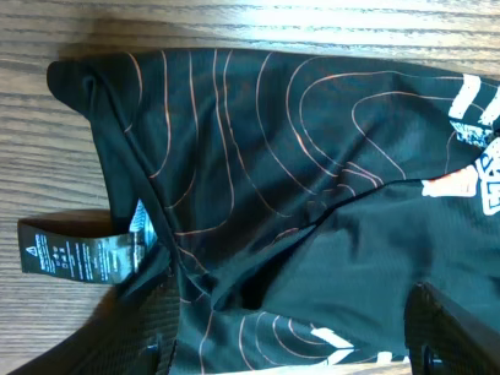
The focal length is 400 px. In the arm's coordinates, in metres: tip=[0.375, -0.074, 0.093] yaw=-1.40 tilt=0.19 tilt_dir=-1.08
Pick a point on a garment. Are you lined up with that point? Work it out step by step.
Garment: pixel (341, 179)
Where the gripper would land: (259, 161)
Error right in the picture ≈ 0.037 m
Error up in the picture ≈ -0.013 m
Picture right, in the arm's axes = (cos(yaw), sin(yaw)) = (cos(-1.40), sin(-1.40)) = (0.170, -0.985)
Picture up, in the arm's axes = (-sin(yaw), cos(yaw)) = (0.985, 0.170)
Move = error right × picture right + error up × picture up = 0.037 × (0.170, -0.985) + (-0.013) × (0.985, 0.170) = (-0.007, -0.039) m
Goal = tip + move = (0.375, -0.074) + (-0.007, -0.039) = (0.368, -0.113) m
Length of the move = √((-0.007)² + (-0.039)²) = 0.040 m
Lined up (within 0.02 m)? 0.040 ≥ 0.02, so no
